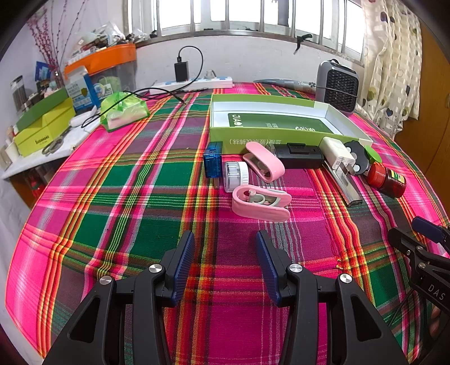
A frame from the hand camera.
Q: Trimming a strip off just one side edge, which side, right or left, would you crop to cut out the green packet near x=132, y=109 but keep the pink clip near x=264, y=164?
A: Left
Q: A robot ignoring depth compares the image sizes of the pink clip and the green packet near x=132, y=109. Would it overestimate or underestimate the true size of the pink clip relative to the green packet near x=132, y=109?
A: Overestimate
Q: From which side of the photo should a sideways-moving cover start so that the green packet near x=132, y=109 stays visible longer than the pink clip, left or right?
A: Right
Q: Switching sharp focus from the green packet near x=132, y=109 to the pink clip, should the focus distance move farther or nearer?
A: Nearer
